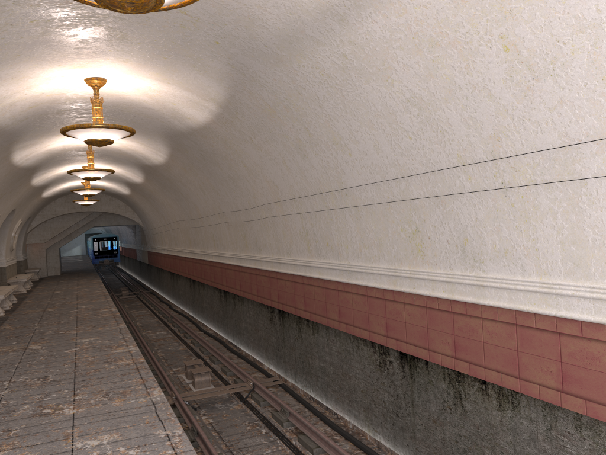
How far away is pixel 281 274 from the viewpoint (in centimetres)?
914

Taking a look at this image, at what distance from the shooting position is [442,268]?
5058 mm

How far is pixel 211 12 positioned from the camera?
5097 millimetres

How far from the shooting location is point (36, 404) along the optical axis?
5660mm

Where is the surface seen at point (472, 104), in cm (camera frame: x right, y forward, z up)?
(130, 403, 94)

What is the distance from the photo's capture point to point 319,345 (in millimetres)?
8106

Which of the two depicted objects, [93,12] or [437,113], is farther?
[93,12]

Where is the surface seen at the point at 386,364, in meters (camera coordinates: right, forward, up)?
(1.00, 6.32, -1.65)

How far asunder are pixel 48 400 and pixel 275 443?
115 inches

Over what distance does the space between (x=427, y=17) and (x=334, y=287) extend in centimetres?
423

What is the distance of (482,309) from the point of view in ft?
15.1

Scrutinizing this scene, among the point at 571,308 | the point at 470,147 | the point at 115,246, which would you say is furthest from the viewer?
the point at 115,246

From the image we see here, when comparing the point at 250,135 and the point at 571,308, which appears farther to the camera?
the point at 250,135

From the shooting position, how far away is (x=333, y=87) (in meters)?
5.32

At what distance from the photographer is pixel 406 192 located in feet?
17.5

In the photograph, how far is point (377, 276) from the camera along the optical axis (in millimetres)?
6181

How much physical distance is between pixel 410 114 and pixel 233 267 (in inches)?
315

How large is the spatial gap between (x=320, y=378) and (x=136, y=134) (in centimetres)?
645

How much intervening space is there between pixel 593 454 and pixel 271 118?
16.5 feet

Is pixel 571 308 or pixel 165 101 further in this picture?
pixel 165 101

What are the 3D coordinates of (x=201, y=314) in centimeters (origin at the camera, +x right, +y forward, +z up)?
(-311, 1607, -265)

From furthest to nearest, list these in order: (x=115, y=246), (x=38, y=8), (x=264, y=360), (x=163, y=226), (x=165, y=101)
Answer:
(x=115, y=246) → (x=163, y=226) → (x=264, y=360) → (x=165, y=101) → (x=38, y=8)

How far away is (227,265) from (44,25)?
25.5 ft
